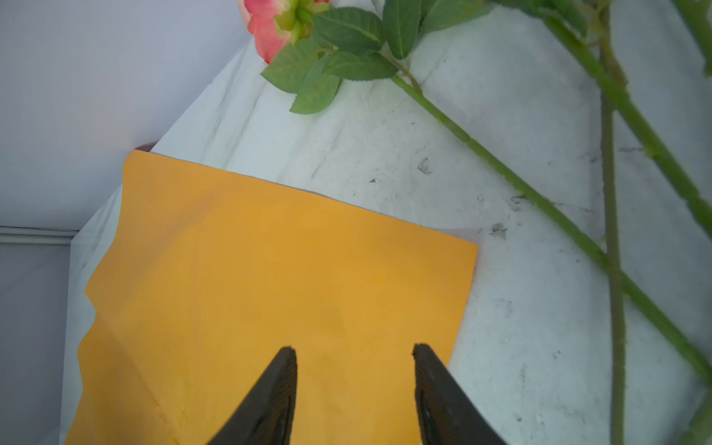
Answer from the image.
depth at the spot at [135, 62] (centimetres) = 29.5
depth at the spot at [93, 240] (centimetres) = 50.7
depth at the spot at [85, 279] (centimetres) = 50.7
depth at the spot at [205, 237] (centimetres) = 28.3
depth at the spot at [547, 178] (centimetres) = 12.7
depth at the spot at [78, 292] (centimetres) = 52.0
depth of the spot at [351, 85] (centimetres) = 20.1
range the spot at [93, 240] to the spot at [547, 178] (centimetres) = 73.4
